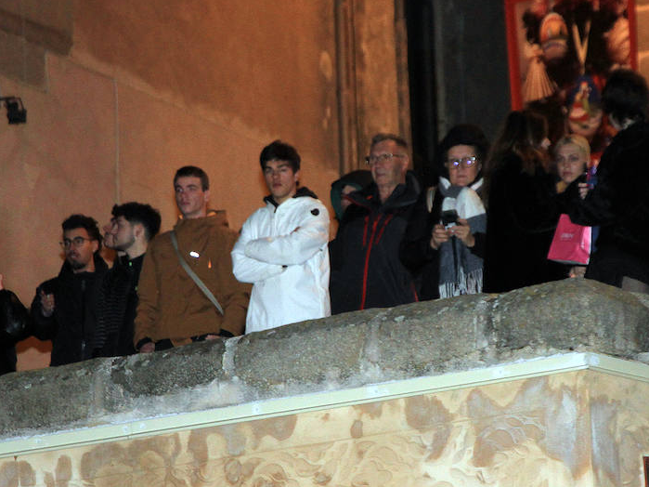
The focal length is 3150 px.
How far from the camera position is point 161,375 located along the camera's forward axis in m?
8.99

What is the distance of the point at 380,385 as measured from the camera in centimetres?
834

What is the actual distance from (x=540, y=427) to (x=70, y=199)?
396 inches

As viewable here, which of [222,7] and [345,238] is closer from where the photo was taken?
[345,238]

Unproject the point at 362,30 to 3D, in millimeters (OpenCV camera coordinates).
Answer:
(291, -1630, 24138)

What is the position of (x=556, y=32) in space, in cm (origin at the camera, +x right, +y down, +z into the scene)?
(135, -122, 1831)

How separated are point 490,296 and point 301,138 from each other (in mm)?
13761

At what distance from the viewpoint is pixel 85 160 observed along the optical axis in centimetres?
1794

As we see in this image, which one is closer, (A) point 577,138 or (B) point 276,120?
(A) point 577,138

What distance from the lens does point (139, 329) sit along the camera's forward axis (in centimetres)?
1173

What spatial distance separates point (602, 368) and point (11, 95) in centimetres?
960

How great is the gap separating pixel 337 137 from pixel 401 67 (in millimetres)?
2577

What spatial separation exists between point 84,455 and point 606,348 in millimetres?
1924

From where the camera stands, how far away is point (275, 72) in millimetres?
21512

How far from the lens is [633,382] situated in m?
7.98

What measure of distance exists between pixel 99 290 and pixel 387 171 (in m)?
1.91

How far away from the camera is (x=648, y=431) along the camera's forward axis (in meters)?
8.01

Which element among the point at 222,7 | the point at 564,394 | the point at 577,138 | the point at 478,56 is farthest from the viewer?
the point at 478,56

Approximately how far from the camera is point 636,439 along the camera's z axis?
7.95 meters

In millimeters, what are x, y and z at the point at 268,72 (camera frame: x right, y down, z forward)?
(-377, -1160, 21382)

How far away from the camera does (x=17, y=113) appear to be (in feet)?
55.0

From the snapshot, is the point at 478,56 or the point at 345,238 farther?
the point at 478,56

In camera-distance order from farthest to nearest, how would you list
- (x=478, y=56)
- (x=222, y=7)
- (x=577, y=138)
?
(x=478, y=56), (x=222, y=7), (x=577, y=138)
